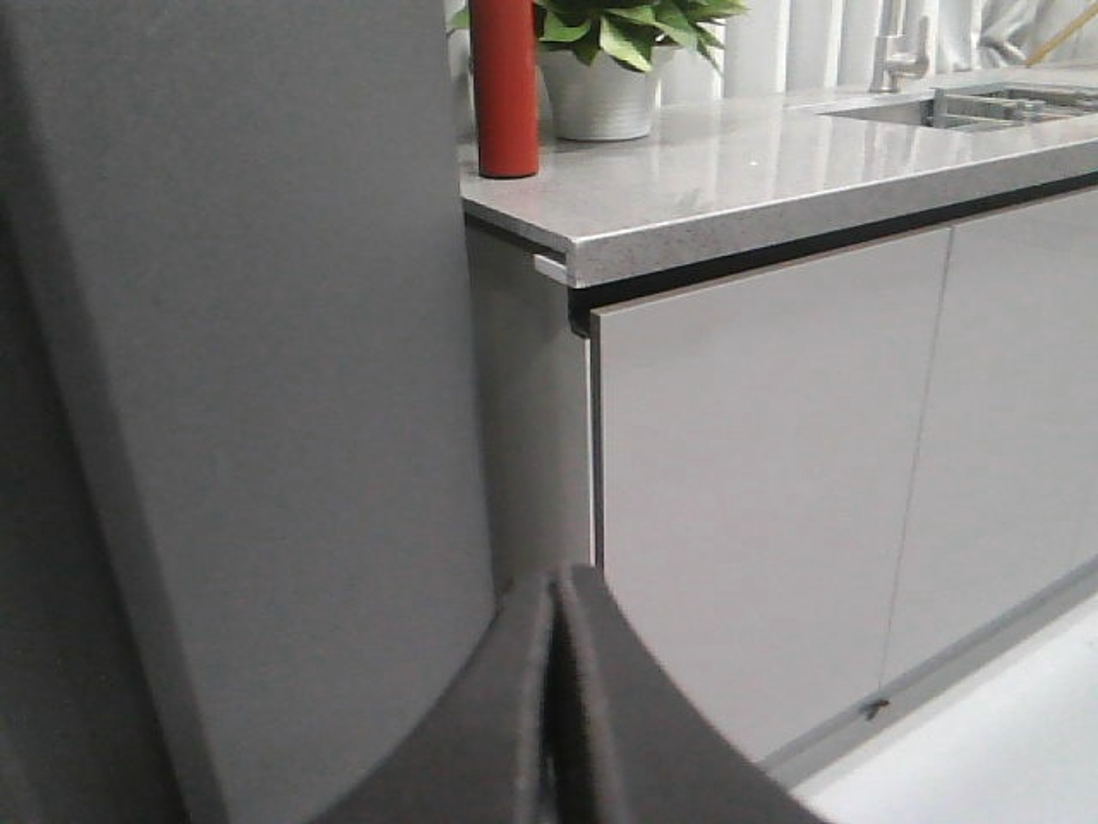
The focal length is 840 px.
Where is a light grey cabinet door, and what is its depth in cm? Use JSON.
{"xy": [755, 479], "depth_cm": 92.3}
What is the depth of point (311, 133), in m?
0.515
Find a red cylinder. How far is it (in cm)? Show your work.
Position in the image: (505, 86)
Opposite edges: (474, 90), (536, 87)
Size in the image = √((536 - 474)² + (90 - 87)²) = 62 px
True size ≈ 6.7 cm
Depth = focal length × true size / size in the image = 840 × 6.7 / 62 = 90.8 cm
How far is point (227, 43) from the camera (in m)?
0.466
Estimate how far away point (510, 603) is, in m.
0.099
